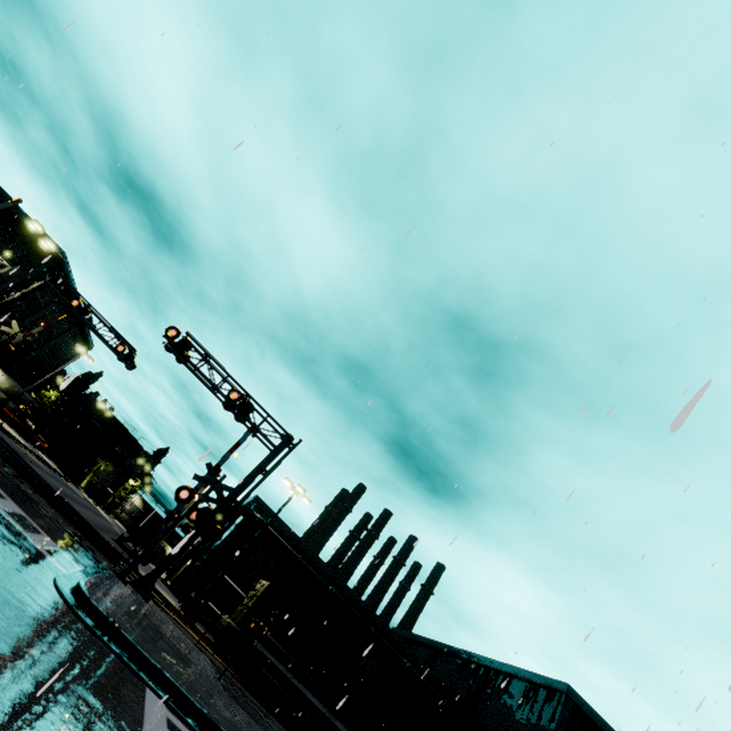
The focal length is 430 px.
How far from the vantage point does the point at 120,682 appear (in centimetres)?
676

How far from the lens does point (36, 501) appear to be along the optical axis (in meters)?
16.2

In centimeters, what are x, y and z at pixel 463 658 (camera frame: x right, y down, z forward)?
(1104, 3382, 4837)

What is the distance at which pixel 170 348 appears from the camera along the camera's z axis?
20.5 m

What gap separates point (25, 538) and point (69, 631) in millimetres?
4292

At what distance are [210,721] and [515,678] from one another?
147ft

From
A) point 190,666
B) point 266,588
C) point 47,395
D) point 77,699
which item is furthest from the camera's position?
point 47,395

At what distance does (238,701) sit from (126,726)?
1280 cm

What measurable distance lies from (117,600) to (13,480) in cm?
910

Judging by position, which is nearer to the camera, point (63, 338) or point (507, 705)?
point (507, 705)

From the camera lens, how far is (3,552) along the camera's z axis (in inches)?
292

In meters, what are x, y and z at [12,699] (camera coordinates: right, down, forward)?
(-3.38, 3.20, 3.85)

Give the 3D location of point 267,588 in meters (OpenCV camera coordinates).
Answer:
(-5.56, 12.54, 23.31)

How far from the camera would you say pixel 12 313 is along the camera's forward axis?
1799 inches

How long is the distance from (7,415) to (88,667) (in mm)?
48426

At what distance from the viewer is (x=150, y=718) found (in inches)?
257

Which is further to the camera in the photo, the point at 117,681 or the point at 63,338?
the point at 63,338

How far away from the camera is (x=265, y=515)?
41.2 meters

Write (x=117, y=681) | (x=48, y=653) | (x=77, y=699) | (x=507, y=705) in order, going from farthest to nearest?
1. (x=507, y=705)
2. (x=117, y=681)
3. (x=48, y=653)
4. (x=77, y=699)

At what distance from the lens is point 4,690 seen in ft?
12.7

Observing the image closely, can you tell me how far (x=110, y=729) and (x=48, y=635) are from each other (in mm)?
1758

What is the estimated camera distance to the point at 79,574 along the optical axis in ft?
35.5

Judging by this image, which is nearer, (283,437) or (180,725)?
(180,725)
